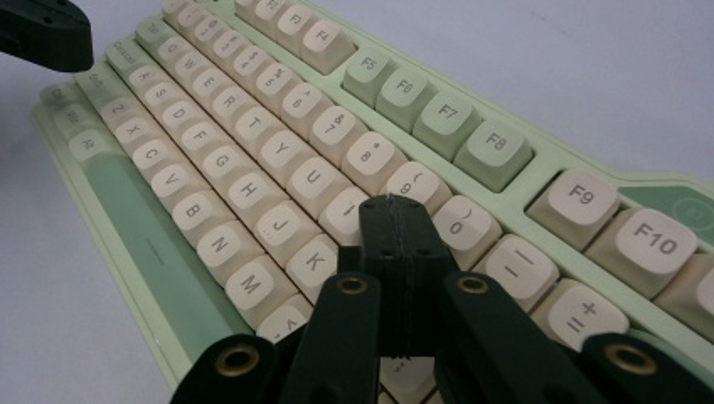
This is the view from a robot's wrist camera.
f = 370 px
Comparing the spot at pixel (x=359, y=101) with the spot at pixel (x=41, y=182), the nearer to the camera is the spot at pixel (x=359, y=101).
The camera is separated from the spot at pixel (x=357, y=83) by 13.8 cm.
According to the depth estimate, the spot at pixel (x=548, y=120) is 15.8 cm from the camera.
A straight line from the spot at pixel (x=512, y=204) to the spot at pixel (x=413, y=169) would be 3.2 cm long.
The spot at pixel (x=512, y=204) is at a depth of 11.1 cm.
